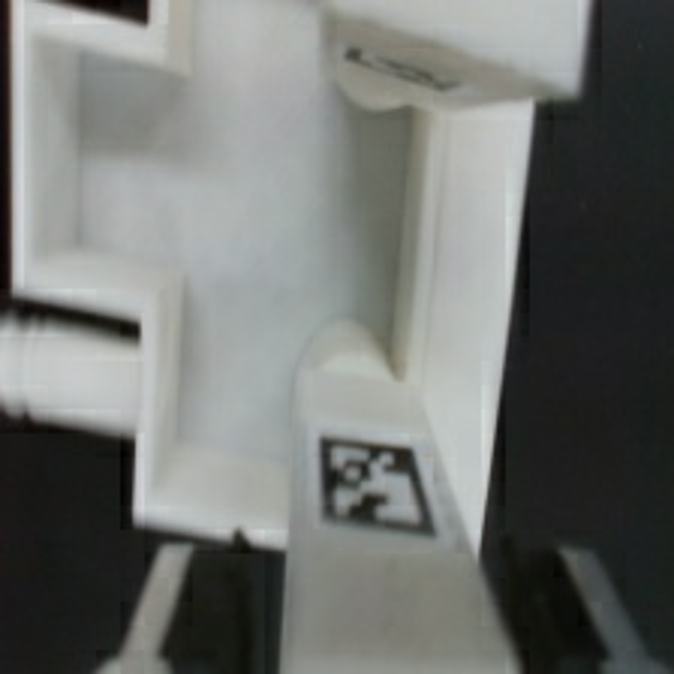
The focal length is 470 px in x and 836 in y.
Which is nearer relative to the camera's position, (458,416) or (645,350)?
(458,416)

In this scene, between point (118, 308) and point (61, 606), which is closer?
point (118, 308)

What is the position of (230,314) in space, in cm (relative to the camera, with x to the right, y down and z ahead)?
(-3.4, -0.3, 14.6)

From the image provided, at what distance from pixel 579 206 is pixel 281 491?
105mm

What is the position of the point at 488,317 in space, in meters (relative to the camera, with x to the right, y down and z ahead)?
(0.038, -0.002, 0.123)

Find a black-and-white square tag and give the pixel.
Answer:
(374, 482)

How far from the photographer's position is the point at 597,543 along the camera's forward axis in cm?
16.5

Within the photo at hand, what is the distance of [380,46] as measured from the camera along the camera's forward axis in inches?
2.77

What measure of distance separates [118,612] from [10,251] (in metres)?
0.072

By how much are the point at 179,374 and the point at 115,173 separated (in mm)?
38

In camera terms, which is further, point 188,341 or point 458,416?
point 188,341

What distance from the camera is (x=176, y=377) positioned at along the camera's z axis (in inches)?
5.63

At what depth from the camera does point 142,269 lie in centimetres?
13.4

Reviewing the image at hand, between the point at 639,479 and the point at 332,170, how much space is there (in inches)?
4.73

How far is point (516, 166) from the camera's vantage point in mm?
118

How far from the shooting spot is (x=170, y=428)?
0.460 ft

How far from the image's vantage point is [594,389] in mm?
158

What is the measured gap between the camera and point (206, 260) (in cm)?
14.4
